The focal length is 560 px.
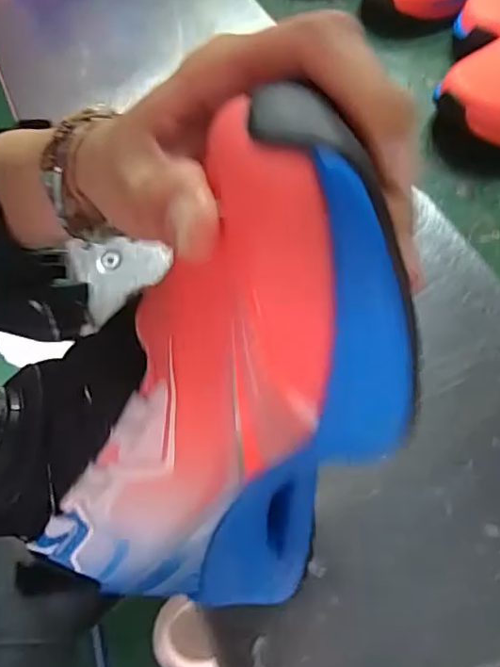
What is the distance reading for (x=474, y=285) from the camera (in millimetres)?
352

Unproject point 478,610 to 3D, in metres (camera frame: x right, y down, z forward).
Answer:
(0.100, 0.114, 0.289)

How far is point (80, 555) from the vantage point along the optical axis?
0.638 feet

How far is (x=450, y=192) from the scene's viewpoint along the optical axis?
415 mm

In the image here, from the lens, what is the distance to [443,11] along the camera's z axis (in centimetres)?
48.0

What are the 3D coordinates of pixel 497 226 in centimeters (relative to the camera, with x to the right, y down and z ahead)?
(17.4, -8.1, 39.6)

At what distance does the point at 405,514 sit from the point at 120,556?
0.16 meters

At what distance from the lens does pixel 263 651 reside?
0.29 m

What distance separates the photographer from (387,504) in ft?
1.02

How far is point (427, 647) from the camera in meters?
0.28

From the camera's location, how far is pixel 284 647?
28.6cm

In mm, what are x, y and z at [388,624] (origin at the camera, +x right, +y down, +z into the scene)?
(60, 120, 288)

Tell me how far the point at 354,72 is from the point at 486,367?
256 mm

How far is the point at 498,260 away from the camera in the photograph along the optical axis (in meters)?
0.39
